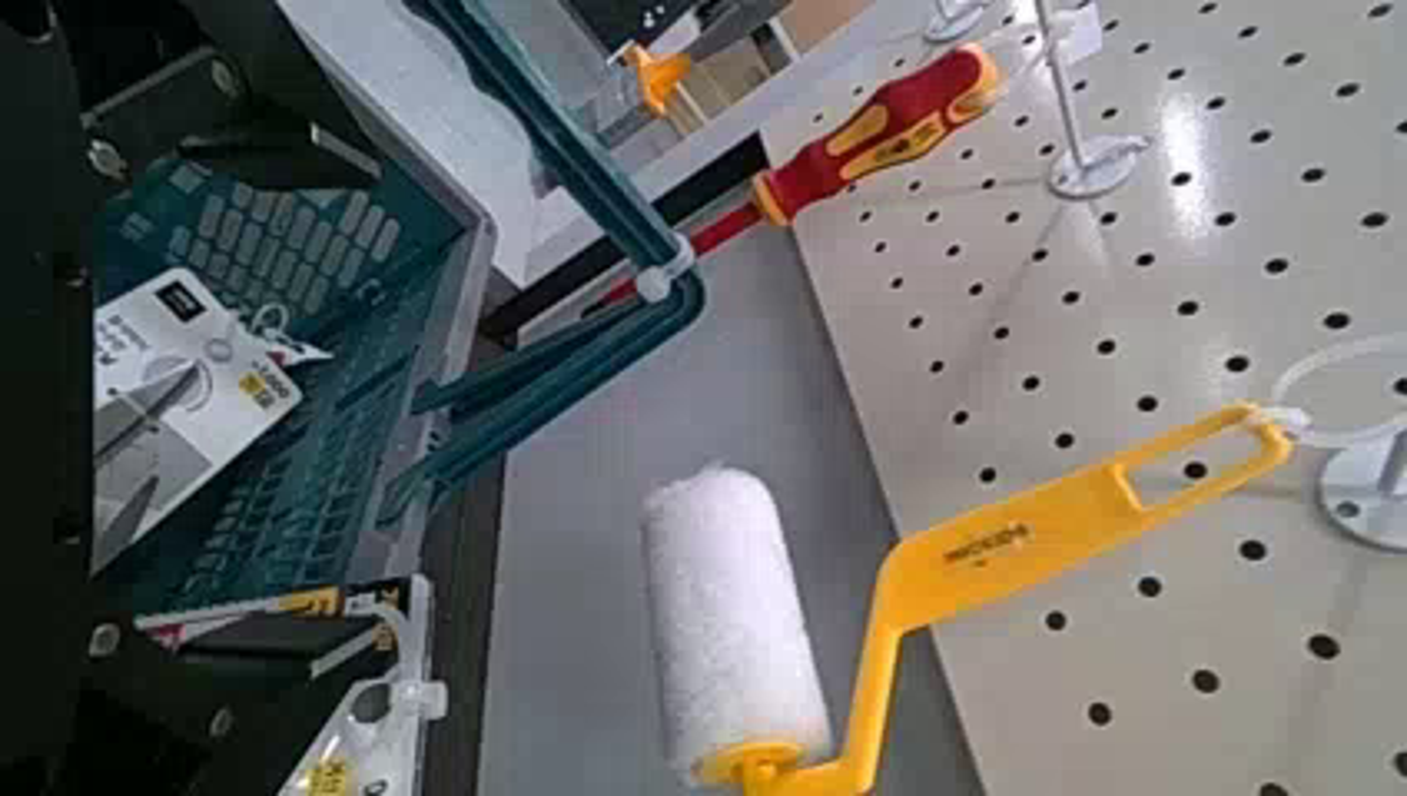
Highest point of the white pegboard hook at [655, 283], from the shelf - 0.175 metres.
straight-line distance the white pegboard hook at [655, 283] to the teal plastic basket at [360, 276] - 0.234 metres.
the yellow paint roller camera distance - 0.170 metres.
